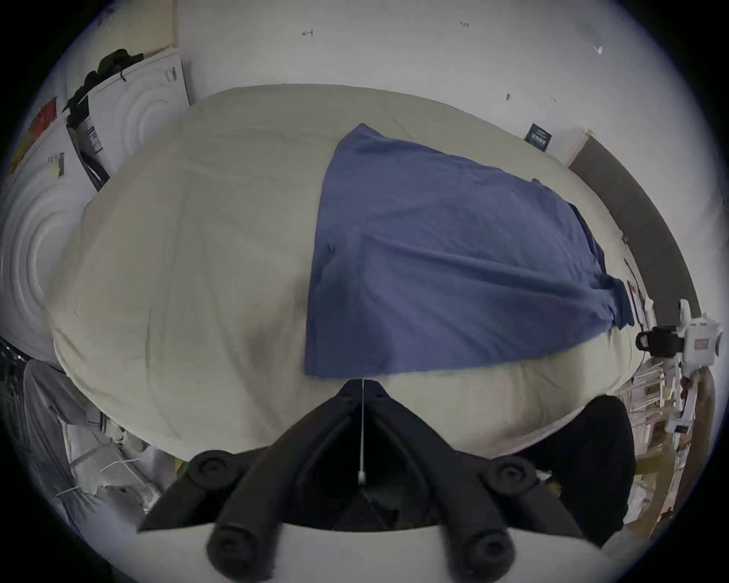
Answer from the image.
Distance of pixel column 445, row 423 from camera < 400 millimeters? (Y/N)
Y
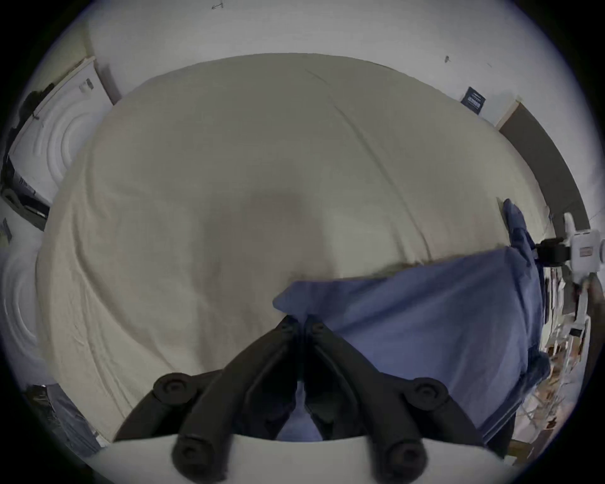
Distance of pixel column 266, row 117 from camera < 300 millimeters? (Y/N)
Y
